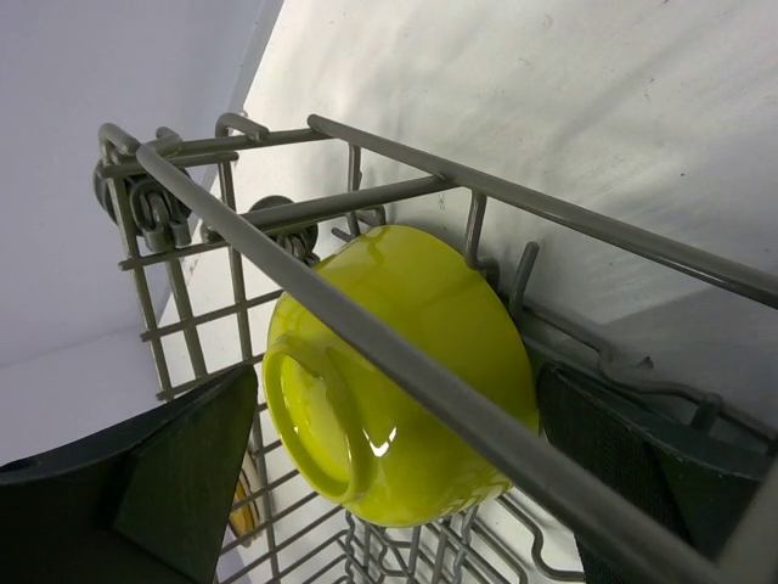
1. quick one: in the image, would the yellow-green bowl located at (362, 443) go down or up to get to the dish rack located at (144, 187)?
Up
2. From the wrist camera's view, toward which side should the dish rack located at (144, 187) be moved to get in line with the gripper?
Right
3. To place the dish rack located at (144, 187) at the yellow-green bowl located at (362, 443), which direction across the image would it travel, left or right?
Right
4. moving the gripper 2 cm forward: do the fingertips end up short of the dish rack located at (144, 187)? True or false?
True
